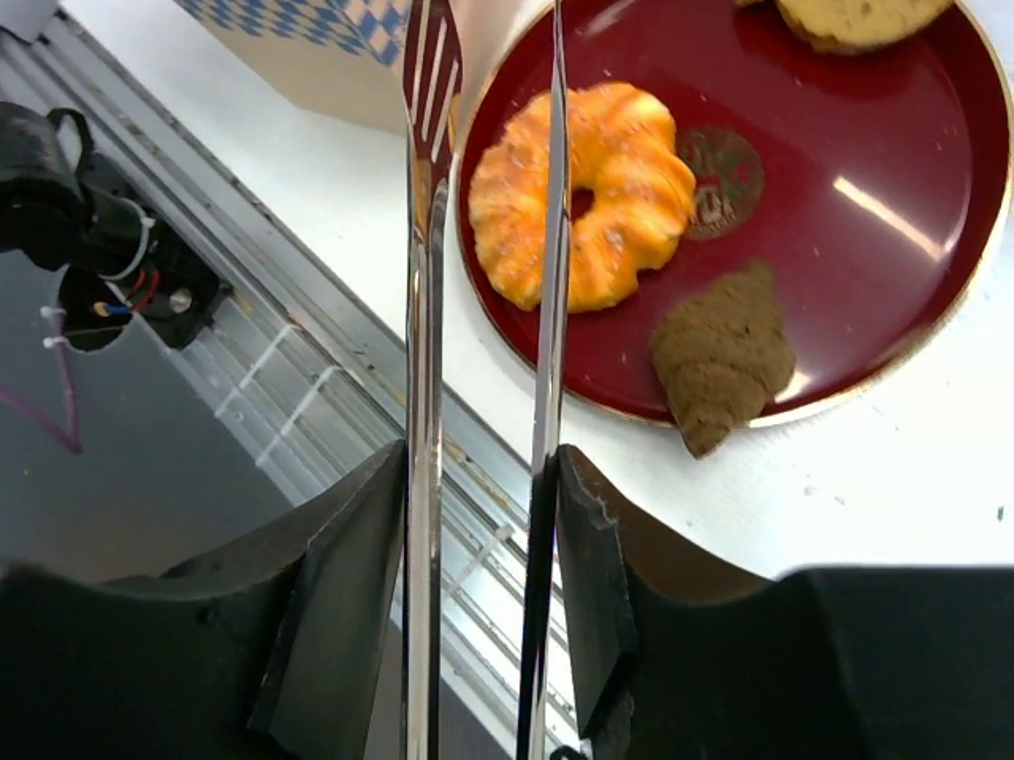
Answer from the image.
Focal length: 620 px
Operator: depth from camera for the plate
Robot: 342 millimeters
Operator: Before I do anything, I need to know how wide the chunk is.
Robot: 70 millimeters
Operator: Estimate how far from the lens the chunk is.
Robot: 309 millimeters
